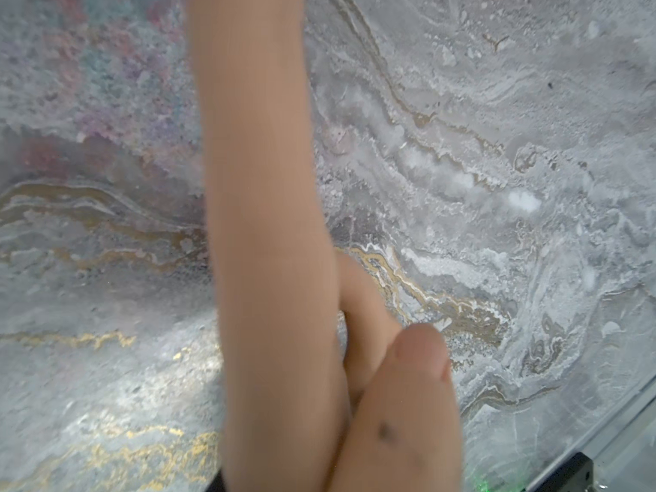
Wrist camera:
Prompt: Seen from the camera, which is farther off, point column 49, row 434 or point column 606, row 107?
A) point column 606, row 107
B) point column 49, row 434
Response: A) point column 606, row 107

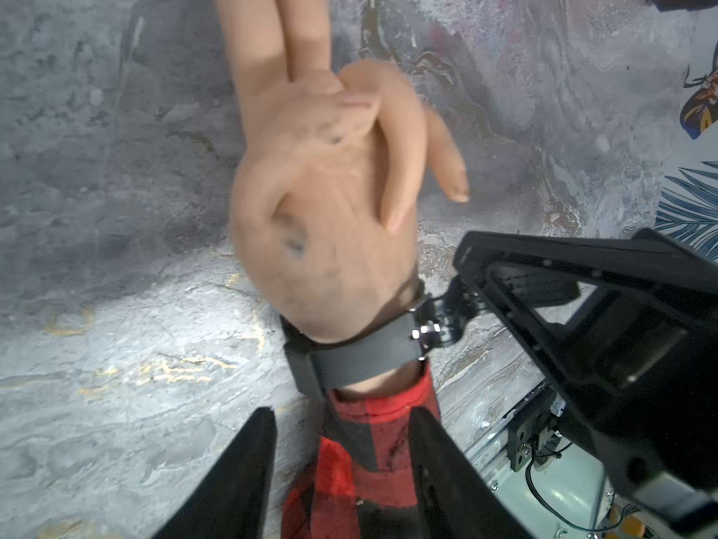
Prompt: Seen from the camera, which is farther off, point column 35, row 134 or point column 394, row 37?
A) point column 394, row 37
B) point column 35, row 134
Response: A) point column 394, row 37

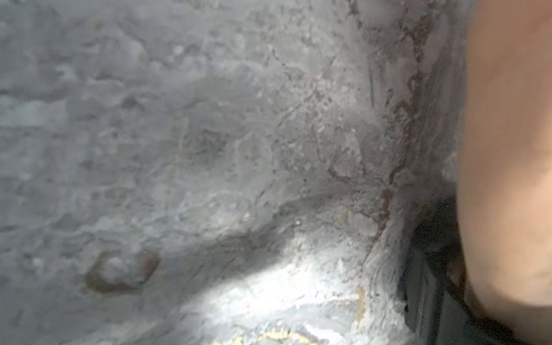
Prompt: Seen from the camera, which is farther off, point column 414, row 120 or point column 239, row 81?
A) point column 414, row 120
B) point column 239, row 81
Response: A) point column 414, row 120

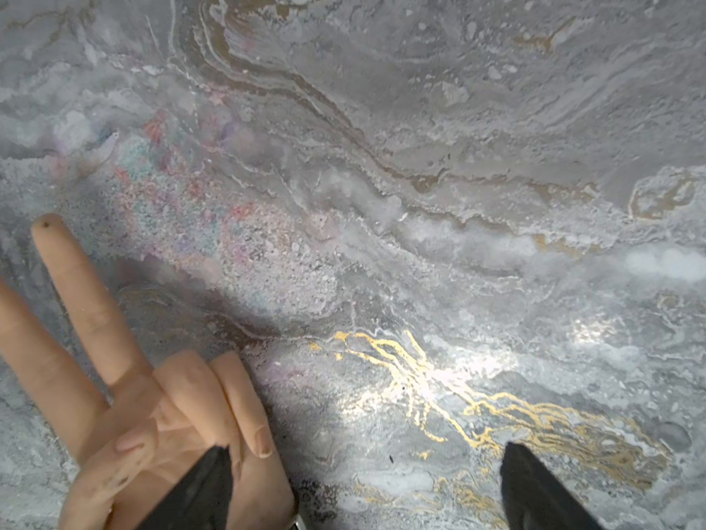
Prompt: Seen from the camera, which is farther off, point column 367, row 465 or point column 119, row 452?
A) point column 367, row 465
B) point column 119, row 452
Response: A) point column 367, row 465

